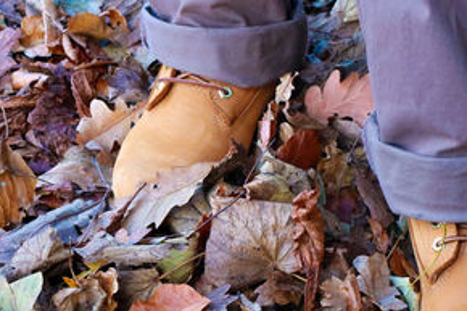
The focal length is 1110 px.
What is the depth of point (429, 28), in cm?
75.7
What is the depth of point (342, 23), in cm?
119.3
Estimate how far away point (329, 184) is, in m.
0.980
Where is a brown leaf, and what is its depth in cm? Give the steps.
Pixel: (309, 240)
Edge pixels: (306, 190), (311, 310)
Span in the image = sqrt((311 - 306)^2 + (310 - 190)^2) = 120 px
Real span: about 9.6 cm
Depth = focal length * real span / span in the image = 1110 * 9.6 / 120 = 88.8 cm
